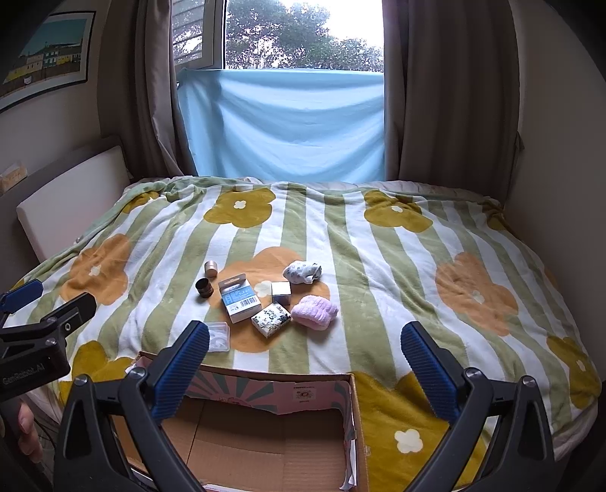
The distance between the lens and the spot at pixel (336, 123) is 39.8 inches.
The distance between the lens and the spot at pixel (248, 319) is 17.0 inches.
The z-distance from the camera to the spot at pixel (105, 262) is 19.6 inches.
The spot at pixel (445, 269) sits 20.6 inches from the camera.
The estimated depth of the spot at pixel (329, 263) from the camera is 22.2 inches.
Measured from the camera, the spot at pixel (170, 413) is 2.5 inches away.
